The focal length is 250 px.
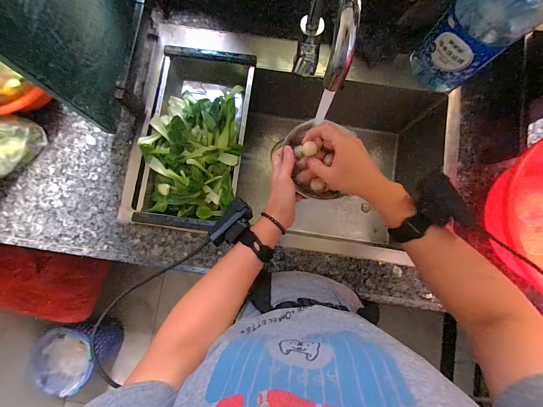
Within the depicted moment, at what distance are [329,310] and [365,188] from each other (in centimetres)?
16.4

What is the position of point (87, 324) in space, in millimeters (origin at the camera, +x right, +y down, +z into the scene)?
(-756, 494, 1041)

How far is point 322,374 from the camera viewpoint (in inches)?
7.55

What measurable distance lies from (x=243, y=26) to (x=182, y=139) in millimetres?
326

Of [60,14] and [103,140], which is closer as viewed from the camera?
[60,14]

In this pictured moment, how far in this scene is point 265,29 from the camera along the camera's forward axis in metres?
0.617

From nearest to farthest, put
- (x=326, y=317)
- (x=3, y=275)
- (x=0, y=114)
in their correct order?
(x=326, y=317) → (x=0, y=114) → (x=3, y=275)

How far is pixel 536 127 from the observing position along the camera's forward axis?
53.9 cm

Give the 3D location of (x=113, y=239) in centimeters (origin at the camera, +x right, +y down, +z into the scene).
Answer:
(-32.0, 7.2, 51.5)

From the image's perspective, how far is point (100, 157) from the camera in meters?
0.531

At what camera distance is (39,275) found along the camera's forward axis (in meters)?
0.781

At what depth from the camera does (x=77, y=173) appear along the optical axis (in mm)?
530

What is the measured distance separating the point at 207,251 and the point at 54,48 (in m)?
0.388

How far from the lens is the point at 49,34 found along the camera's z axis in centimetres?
33.5

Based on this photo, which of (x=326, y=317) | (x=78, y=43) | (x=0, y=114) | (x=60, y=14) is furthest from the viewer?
(x=0, y=114)

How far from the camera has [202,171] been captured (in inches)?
20.74

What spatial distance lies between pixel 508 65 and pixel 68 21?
752mm

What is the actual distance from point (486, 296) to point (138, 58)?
2.204ft

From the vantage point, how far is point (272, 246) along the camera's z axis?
0.382 metres

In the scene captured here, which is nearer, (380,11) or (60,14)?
(60,14)

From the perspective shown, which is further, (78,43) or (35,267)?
(35,267)

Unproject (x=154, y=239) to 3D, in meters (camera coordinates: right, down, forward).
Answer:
(-0.238, 0.073, 0.517)

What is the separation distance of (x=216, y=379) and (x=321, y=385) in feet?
0.251
